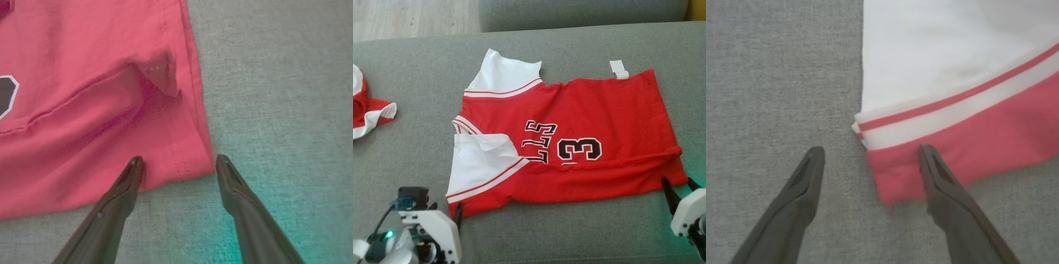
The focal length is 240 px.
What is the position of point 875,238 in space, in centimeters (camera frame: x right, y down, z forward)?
(-0.3, 5.1, 11.7)

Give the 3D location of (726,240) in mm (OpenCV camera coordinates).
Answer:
(-71, 50, 105)

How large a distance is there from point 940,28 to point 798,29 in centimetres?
7.7

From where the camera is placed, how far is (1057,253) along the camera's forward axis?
133mm

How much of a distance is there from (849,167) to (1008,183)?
85 millimetres

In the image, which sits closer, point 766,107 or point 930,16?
point 766,107

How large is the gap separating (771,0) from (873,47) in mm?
62

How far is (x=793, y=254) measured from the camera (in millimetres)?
68

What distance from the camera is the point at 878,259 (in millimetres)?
116

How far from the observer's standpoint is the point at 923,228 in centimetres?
12.1

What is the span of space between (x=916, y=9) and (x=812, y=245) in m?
0.136

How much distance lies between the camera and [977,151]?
12.2 centimetres

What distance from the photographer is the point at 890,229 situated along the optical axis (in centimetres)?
11.8

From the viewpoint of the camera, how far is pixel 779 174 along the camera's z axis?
0.369 ft

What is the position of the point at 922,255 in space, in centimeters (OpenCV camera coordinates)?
(2.0, 6.1, 12.0)

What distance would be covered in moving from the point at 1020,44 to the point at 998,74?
1.05 inches

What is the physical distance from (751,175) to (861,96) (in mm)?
65

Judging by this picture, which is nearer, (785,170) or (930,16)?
(785,170)

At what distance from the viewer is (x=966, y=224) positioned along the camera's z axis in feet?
0.236

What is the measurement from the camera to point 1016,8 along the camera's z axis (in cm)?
13.7

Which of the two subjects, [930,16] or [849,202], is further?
[930,16]
